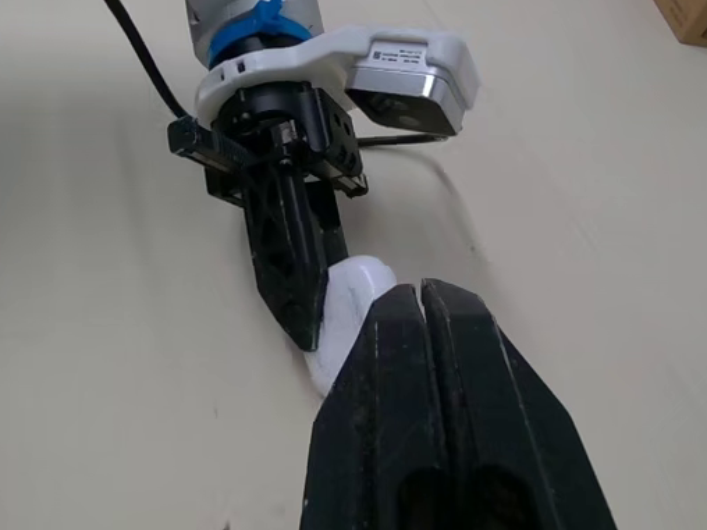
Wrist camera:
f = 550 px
Tell me if the surface at column 372, row 372 is beyond 0.1 m from the camera.
[A] Yes
[B] No
[B]
Where along the depth axis is the surface at column 418, row 221, counting from the camera?
[A] 0.316 m
[B] 0.213 m
[C] 0.143 m
[A]
Which is nearer in depth, the surface at column 525, row 379 or the surface at column 693, row 384?
[A] the surface at column 693, row 384
[B] the surface at column 525, row 379
[B]
the depth at the surface at column 259, row 253?
[A] 0.038 m
[B] 0.125 m
[C] 0.226 m
[D] 0.069 m
[C]
What distance separates the surface at column 318, row 210 from the camera?
[A] 0.097 m
[B] 0.243 m
[C] 0.154 m
[B]
